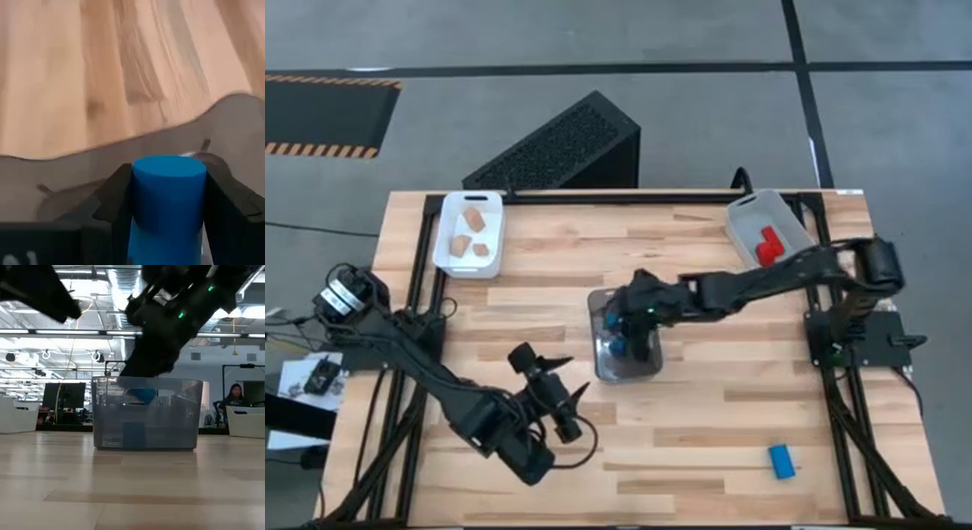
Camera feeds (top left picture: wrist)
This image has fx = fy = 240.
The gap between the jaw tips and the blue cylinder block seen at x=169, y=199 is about 2.4 centimeters.
